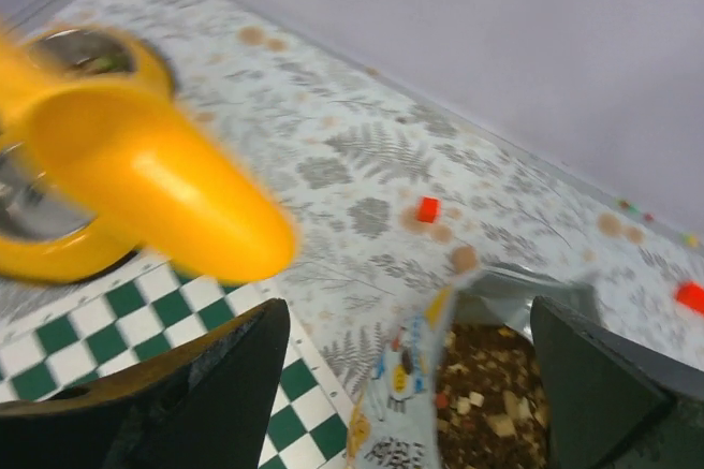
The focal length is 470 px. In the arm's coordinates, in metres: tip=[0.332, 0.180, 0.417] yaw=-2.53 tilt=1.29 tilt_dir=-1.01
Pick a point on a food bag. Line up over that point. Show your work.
Food bag: at (408, 410)
Where the gripper would land: (359, 402)
Error right in the picture ≈ 0.034 m
Error up in the picture ≈ -0.013 m
Picture right, in the arm's axes = (cos(yaw), sin(yaw)) = (cos(-2.53), sin(-2.53)) = (-0.819, -0.574)
Picture up, in the arm's axes = (-sin(yaw), cos(yaw)) = (0.574, -0.819)
Move = error right * picture right + error up * picture up = 0.034 * (-0.819, -0.574) + (-0.013) * (0.574, -0.819) = (-0.035, -0.009) m
Goal = tip + move = (0.332, 0.180) + (-0.035, -0.009) = (0.297, 0.171) m
Distance to move = sqrt((-0.035)^2 + (-0.009)^2) = 0.036 m
Lined up before moving (within 0.02 m)? 0.036 >= 0.02, so no
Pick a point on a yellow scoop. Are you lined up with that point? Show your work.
Yellow scoop: at (120, 152)
Where the gripper would land: (359, 402)
Error right in the picture ≈ -0.113 m
Error up in the picture ≈ 0.067 m
Picture right, in the arm's axes = (cos(yaw), sin(yaw)) = (cos(-2.53), sin(-2.53)) = (-0.819, -0.574)
Picture up, in the arm's axes = (-sin(yaw), cos(yaw)) = (0.574, -0.819)
Move = error right * picture right + error up * picture up = -0.113 * (-0.819, -0.574) + 0.067 * (0.574, -0.819) = (0.131, 0.010) m
Goal = tip + move = (0.332, 0.180) + (0.131, 0.010) = (0.463, 0.190) m
Distance to move = sqrt(0.131^2 + 0.010^2) = 0.131 m
Lined up (within 0.02 m)? 0.131 >= 0.02, so no
